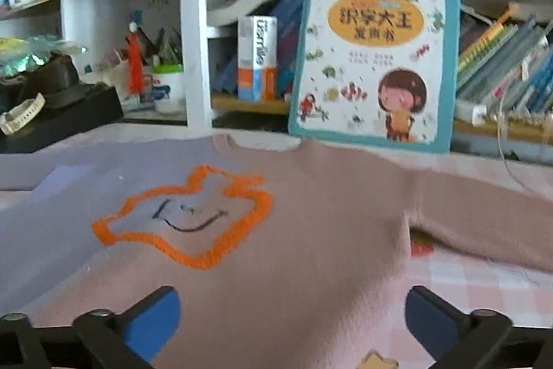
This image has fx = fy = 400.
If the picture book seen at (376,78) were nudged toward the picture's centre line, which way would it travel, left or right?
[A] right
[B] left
[B]
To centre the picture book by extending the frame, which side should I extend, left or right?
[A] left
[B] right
[B]
